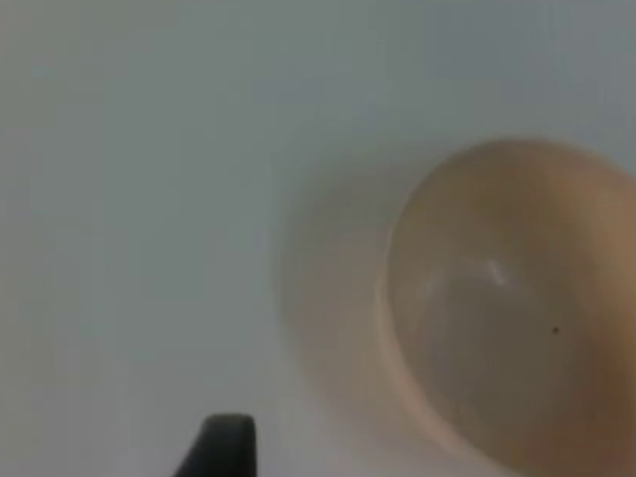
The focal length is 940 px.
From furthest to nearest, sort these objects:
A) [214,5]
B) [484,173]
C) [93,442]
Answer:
[214,5] → [484,173] → [93,442]

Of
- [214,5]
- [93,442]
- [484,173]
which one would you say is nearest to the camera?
[93,442]

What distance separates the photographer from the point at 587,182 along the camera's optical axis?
415 millimetres

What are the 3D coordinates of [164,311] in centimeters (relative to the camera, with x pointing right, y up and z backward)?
(-6.7, -3.2, -40.7)

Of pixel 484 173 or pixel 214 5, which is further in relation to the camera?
pixel 214 5

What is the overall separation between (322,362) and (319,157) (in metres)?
0.102

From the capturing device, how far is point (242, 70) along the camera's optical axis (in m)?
0.464

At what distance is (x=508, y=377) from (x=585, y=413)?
36 millimetres

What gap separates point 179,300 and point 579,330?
18.6cm

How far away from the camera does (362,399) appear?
1.363 ft

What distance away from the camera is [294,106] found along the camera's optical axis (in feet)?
1.523

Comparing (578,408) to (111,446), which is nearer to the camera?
(111,446)

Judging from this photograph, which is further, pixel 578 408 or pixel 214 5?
pixel 214 5

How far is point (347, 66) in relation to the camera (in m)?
0.482

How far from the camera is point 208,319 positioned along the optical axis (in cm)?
41.1

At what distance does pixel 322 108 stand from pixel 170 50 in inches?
3.15

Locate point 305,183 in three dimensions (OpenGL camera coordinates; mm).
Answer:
(-6, 26, -449)

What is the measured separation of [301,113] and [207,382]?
0.144 metres

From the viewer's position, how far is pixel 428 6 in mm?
511

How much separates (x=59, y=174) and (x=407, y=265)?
165mm

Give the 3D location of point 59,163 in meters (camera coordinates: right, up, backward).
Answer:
(-0.116, 0.034, -0.420)

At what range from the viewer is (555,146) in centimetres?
41.0

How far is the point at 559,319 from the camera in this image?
451 millimetres
